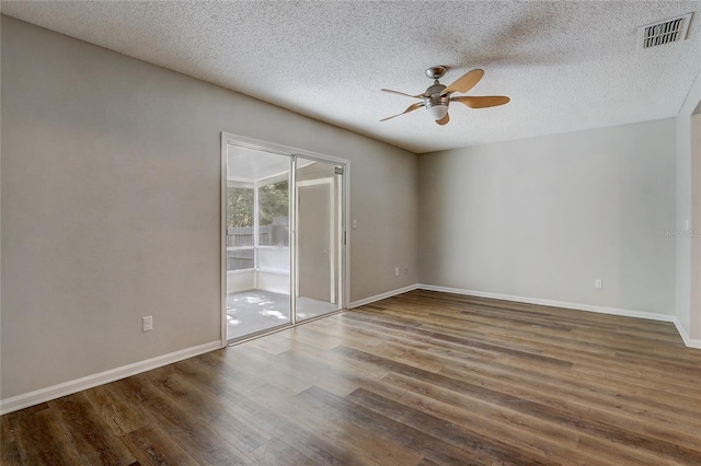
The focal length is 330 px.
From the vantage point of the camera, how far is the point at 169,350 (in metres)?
2.91

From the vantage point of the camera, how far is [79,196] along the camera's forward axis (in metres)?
2.44

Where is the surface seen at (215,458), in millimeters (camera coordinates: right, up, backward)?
(-705, -1179, -1715)

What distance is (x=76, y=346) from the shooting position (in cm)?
243

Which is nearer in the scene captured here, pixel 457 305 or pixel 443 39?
pixel 443 39

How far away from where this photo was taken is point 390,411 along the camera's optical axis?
2146mm

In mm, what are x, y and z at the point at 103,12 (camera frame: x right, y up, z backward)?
(-1611, 1439, -2145)

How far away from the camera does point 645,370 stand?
108 inches

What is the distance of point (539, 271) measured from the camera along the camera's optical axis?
509 cm

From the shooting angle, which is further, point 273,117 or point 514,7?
point 273,117

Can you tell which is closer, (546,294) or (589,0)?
(589,0)

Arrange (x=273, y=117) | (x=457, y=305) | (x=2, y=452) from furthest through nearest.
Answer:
(x=457, y=305)
(x=273, y=117)
(x=2, y=452)

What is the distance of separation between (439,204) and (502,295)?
191 centimetres

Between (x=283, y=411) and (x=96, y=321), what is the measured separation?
163cm

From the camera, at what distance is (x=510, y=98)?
3535 mm

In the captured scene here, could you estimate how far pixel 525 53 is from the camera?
2.61 m

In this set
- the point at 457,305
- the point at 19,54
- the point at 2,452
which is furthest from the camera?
the point at 457,305

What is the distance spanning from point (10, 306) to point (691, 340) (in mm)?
5751

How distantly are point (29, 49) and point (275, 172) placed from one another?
2.38m

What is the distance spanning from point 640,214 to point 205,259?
5335 mm

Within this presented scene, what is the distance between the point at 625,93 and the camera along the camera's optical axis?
3.36 meters

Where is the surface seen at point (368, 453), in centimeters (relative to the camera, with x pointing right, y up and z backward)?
(10, -118, -175)

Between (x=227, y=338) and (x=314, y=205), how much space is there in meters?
2.06
